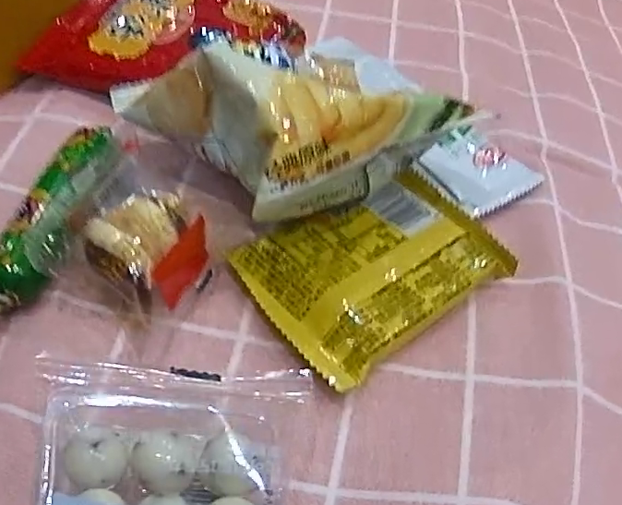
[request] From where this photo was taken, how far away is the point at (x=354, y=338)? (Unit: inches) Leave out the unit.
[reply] 8.5
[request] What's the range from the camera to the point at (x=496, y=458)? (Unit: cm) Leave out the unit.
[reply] 20.2
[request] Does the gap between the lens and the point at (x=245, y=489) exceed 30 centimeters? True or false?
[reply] False.
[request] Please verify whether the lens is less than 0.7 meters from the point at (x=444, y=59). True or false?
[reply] True.
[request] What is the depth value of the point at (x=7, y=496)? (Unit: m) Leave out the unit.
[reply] 0.174
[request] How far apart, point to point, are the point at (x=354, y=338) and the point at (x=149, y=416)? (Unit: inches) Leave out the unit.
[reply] 3.4
